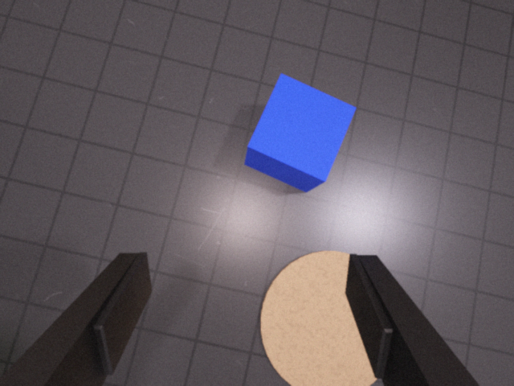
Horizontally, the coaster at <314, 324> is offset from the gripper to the right.
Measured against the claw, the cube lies right.
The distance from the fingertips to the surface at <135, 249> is 147 mm.
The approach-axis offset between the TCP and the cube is 107 mm.
